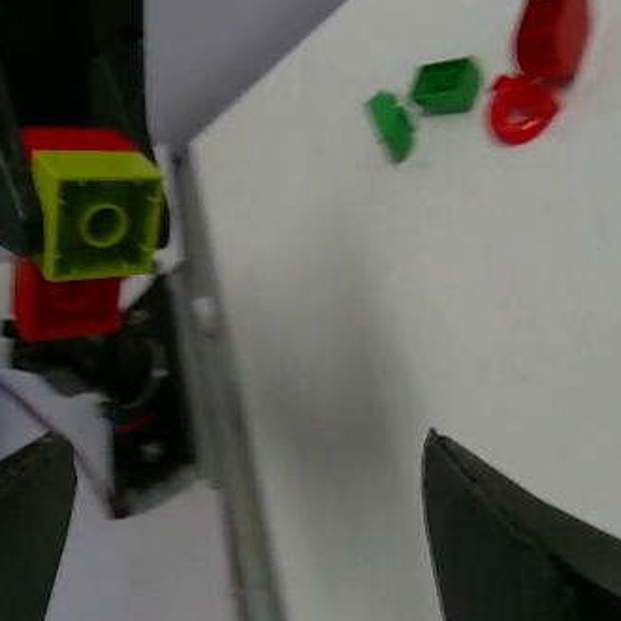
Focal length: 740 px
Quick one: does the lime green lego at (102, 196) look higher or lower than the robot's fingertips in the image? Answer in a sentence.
In the image, the lime green lego at (102, 196) appears higher than the robot's fingertips.
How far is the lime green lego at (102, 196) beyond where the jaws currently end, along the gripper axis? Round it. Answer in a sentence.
Measured along the approach axis, the fingertips are short of the lime green lego at (102, 196) by 8 centimetres.
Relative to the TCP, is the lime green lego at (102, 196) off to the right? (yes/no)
No
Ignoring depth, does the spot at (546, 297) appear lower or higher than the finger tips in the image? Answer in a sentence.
The spot at (546, 297) is higher in the image.
